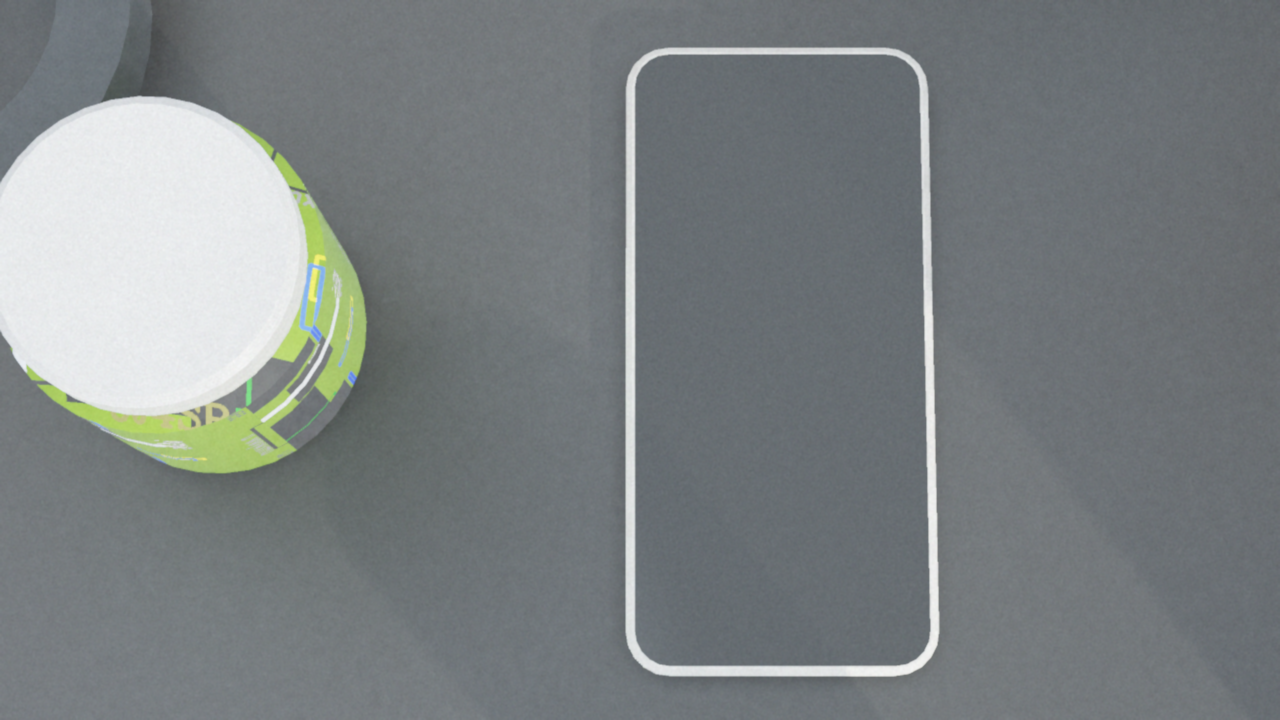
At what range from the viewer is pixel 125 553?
1.838 ft

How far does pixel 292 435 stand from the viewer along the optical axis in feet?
1.77

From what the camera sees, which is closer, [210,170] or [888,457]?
[210,170]

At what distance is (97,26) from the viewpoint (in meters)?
0.56

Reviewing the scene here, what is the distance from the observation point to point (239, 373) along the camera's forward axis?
471 millimetres

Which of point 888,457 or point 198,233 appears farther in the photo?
point 888,457

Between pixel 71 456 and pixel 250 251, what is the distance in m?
0.12

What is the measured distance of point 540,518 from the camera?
1.843 ft

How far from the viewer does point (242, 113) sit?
0.58 metres

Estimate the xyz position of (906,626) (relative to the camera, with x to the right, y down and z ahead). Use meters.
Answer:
(0.062, 0.062, 0.549)

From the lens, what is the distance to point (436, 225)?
573 millimetres

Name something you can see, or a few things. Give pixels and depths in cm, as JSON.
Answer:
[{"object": "jar", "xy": [177, 285], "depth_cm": 46.9}]

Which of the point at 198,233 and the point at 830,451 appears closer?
the point at 198,233

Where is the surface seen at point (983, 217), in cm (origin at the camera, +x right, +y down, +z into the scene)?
(8.4, -3.5, 57.3)

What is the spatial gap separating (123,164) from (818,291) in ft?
0.57

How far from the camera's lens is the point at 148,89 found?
57.8 cm

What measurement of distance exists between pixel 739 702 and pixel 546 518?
6.3 cm
